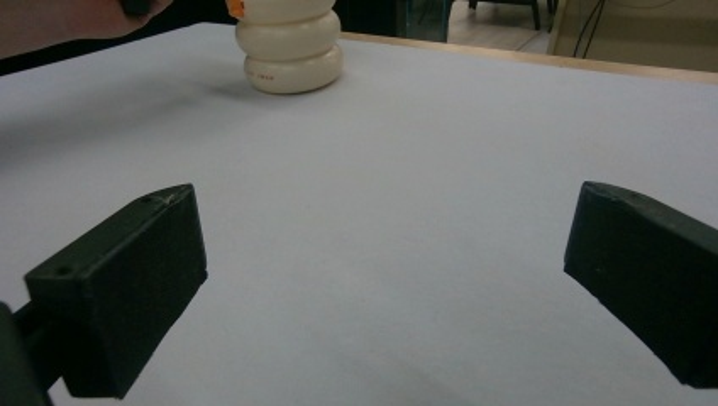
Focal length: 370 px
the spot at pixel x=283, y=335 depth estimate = 0.156 m.
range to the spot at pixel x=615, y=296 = 0.078 m.
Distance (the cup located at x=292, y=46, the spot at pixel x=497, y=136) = 0.196 m.
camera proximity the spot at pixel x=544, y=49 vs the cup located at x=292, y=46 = The cup located at x=292, y=46.
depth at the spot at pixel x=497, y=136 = 0.273 m.
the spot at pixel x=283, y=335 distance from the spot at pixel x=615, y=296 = 0.122 m.
